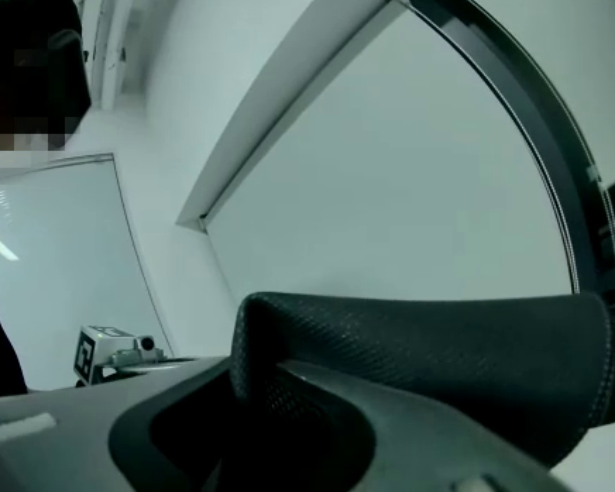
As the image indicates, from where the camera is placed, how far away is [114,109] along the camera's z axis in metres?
0.968

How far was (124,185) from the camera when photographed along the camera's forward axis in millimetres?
905

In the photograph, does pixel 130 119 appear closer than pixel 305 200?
No

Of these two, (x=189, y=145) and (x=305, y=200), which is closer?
(x=305, y=200)

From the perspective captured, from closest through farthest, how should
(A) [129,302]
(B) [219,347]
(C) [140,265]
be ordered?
(A) [129,302], (C) [140,265], (B) [219,347]

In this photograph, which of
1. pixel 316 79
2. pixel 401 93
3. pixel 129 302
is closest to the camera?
pixel 401 93

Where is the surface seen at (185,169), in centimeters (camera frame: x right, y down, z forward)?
(-53.9, -35.9, 83.7)

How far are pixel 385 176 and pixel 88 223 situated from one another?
1316mm

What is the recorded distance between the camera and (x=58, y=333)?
495mm

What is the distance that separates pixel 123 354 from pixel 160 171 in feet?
4.134

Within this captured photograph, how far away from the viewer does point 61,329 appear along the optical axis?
1.676 feet

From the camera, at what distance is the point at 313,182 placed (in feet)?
2.136

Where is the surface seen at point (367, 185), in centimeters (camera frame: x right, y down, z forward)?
(15.8, -15.6, 55.8)

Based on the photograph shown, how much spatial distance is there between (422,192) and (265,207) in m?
0.529

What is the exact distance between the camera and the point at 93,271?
0.695 m

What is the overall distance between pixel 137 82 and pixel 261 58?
163.1 cm

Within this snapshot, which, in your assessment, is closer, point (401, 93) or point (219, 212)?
point (401, 93)

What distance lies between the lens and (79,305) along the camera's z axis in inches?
23.84

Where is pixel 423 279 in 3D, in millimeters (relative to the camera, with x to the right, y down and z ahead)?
(291, 80, 521)

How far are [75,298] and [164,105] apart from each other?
1.125 m

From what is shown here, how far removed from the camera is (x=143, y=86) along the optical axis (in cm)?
107.6

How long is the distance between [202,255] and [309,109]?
3.000 feet

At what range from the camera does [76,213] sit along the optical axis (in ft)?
2.284
